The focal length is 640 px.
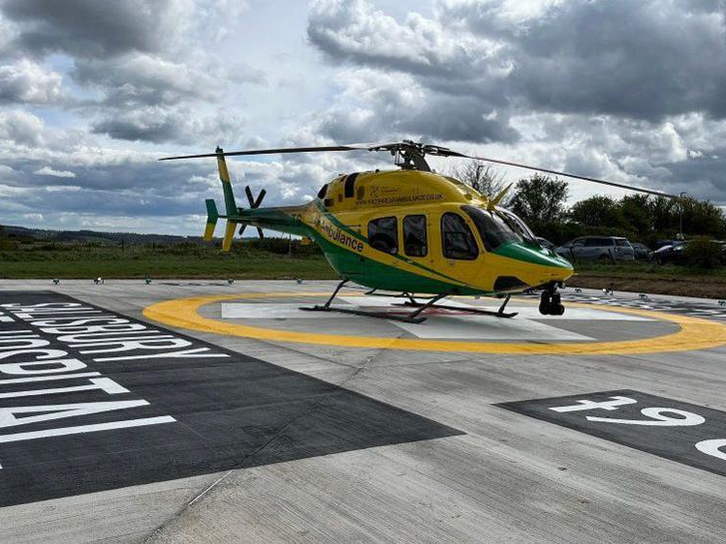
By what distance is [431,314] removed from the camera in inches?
529

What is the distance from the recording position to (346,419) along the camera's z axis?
5.11 meters

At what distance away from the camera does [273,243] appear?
5368 centimetres

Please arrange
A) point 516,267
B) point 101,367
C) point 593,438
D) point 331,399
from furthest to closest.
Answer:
point 516,267 → point 101,367 → point 331,399 → point 593,438

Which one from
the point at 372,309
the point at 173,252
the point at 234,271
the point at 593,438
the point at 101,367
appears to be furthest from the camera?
the point at 173,252

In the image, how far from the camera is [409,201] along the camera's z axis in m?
12.2

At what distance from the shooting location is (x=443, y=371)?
7291 mm

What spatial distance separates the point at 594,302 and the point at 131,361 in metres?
14.5

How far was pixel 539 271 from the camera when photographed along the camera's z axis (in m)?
10.4

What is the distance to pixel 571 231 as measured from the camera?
4966 centimetres

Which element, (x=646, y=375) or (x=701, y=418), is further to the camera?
(x=646, y=375)

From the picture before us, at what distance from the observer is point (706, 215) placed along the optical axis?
74479mm

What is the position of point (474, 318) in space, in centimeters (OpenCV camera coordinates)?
(223, 94, 1278)

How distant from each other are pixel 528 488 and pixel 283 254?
45.7 m

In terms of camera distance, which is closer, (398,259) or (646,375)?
(646,375)

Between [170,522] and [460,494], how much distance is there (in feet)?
5.14

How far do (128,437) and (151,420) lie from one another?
0.43 m

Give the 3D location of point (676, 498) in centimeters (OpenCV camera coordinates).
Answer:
(179, 130, 362)

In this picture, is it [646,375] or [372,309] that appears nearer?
[646,375]

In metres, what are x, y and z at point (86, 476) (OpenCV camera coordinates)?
(-1.61, 1.20, 3.79)

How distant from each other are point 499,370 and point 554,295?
12.4ft

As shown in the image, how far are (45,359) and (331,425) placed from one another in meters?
4.18

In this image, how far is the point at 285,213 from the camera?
15.3 metres
